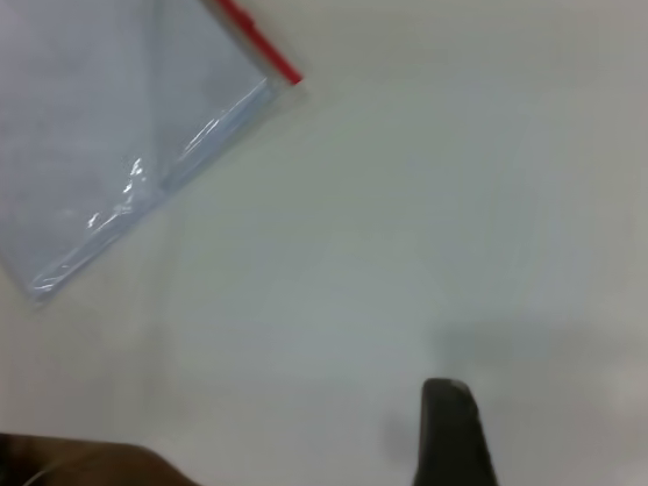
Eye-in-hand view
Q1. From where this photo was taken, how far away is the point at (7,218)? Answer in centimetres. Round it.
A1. 48 cm

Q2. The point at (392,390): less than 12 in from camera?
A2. no

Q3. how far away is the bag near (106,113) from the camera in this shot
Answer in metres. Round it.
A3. 0.49 m

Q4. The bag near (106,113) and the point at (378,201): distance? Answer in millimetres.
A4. 197 mm

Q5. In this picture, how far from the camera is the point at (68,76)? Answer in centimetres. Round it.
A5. 49 cm

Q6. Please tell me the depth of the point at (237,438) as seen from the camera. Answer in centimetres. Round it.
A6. 45 cm

